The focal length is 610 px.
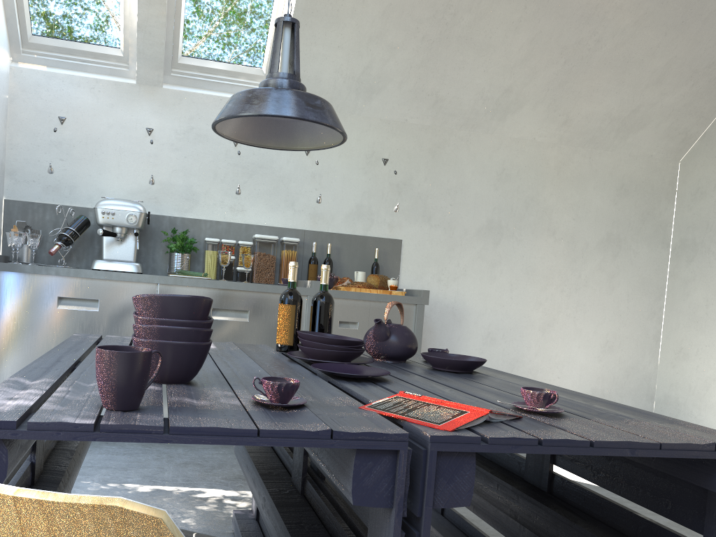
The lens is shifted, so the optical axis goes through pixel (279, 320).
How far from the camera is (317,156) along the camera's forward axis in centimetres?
451

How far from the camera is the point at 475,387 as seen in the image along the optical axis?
5.97ft

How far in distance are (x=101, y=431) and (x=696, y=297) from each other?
5.31 m

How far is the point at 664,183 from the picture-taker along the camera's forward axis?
511 cm

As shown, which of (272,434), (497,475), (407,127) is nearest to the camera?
(272,434)

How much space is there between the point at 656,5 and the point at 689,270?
2071 millimetres

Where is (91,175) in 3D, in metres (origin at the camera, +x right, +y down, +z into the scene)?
(-1.31, -1.00, 4.21)

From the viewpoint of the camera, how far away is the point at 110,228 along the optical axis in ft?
13.3

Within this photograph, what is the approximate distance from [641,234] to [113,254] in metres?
4.25

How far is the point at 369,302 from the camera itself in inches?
161

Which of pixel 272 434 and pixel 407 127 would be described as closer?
pixel 272 434

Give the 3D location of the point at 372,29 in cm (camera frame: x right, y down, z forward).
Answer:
(62, -193, 406)

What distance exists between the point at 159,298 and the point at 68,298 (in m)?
2.62

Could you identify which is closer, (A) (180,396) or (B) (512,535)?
(A) (180,396)

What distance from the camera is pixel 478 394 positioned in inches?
65.5

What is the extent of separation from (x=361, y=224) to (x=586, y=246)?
1939 mm

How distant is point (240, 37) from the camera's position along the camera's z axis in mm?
4204

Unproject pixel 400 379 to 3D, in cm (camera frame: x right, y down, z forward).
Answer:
(35, 18, 185)

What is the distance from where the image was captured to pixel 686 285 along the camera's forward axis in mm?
4986

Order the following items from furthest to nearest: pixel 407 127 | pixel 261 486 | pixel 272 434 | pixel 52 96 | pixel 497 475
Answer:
pixel 407 127, pixel 52 96, pixel 497 475, pixel 261 486, pixel 272 434

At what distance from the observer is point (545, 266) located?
4939mm

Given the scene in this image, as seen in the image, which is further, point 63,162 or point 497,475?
point 63,162

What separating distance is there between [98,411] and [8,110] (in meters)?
3.69
